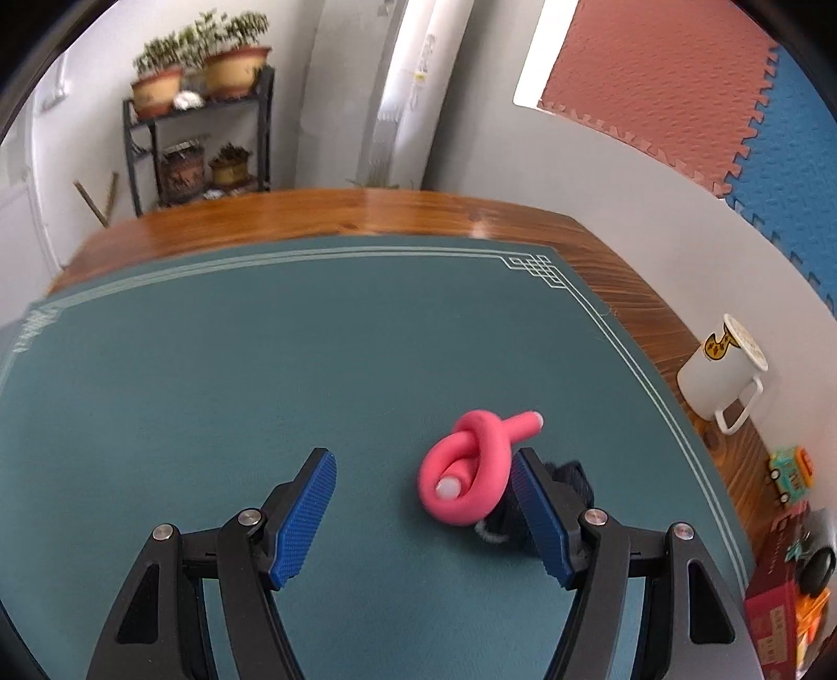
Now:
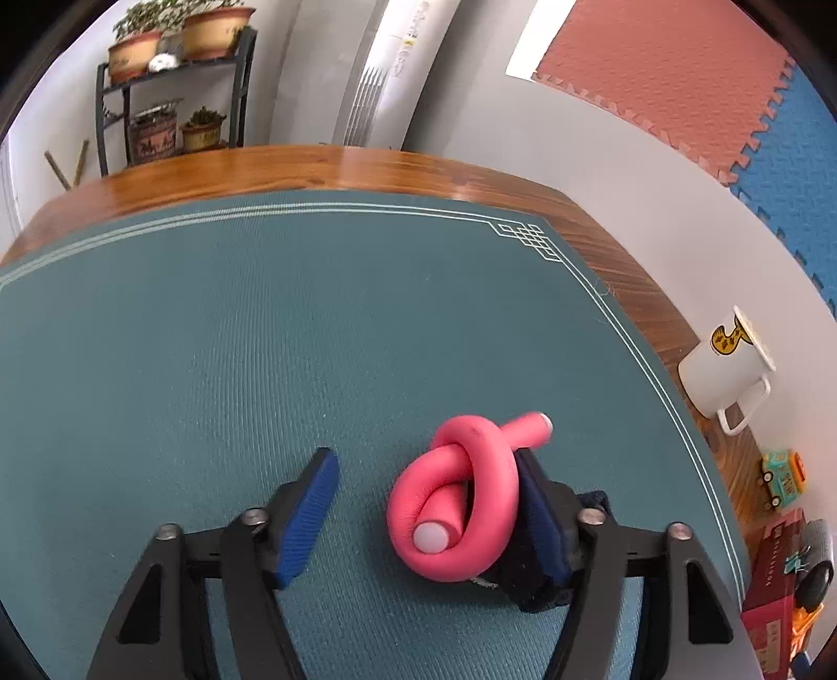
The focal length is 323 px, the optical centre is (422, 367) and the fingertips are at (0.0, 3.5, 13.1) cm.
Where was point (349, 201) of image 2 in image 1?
[374, 244]
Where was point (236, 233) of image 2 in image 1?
[267, 276]
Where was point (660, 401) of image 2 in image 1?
[655, 406]
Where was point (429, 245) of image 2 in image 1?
[448, 282]
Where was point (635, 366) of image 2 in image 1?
[632, 377]
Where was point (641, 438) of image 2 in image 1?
[633, 437]
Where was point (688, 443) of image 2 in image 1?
[682, 443]
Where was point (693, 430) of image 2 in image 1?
[689, 431]
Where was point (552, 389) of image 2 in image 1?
[554, 398]
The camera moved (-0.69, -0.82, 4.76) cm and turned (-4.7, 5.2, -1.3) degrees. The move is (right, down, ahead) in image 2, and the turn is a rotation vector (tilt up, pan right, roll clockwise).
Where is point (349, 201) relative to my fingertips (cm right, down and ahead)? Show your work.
Match in image 1: (374, 244)
Lens distortion: too large to triangulate
Depth ≈ 26.1 cm
Right of the camera ≈ -6.7 cm
Down from the camera ≈ -15.2 cm
From the fingertips = (right, down, depth) - fingertips = (-6.7, -15.2, 26.1) - (0.0, 3.5, 13.1) = (-6.7, -18.7, 13.0) cm
Between the fingers? no
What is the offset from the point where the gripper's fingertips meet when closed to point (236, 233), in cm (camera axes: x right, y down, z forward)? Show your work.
Match in image 1: (267, 276)
Lens distortion: too large to triangulate
Depth ≈ 19.6 cm
Right of the camera ≈ -13.9 cm
Down from the camera ≈ -10.0 cm
From the fingertips = (right, down, depth) - fingertips = (-13.9, -10.0, 19.6) - (0.0, 3.5, 13.1) = (-13.9, -13.5, 6.5) cm
Between the fingers? no
